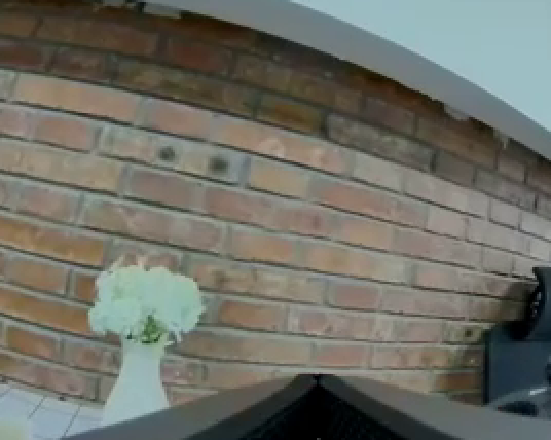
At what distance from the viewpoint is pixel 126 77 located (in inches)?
18.51

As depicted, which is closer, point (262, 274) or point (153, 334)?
point (153, 334)

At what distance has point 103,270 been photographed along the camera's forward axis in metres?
0.47

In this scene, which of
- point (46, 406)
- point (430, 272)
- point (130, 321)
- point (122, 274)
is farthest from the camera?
point (430, 272)

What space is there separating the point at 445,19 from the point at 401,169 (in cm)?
28.2

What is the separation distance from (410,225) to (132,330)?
1.638 ft

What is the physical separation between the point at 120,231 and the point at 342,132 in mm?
411

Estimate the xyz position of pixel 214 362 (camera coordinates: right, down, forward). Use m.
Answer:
(-0.108, 0.245, 0.507)

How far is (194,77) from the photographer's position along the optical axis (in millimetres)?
489

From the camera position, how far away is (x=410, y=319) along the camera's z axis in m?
0.57

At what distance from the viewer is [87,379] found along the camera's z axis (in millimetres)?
467

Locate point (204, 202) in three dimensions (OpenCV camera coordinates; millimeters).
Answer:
(-115, -28, 500)

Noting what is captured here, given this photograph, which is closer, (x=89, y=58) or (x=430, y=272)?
(x=89, y=58)

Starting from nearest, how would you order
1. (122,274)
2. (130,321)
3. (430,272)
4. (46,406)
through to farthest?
(130,321) → (122,274) → (46,406) → (430,272)

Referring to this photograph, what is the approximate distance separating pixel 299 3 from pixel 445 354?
72.7cm

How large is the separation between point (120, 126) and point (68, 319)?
12.85 inches

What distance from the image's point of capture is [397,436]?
2.42 inches

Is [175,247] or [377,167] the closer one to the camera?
[175,247]

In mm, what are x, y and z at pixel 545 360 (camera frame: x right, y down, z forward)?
(636, 343, 540)

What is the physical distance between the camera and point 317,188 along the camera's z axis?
0.53 meters

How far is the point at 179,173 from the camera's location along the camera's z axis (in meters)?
0.49

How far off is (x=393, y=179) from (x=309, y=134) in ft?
0.60

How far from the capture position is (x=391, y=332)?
566 millimetres
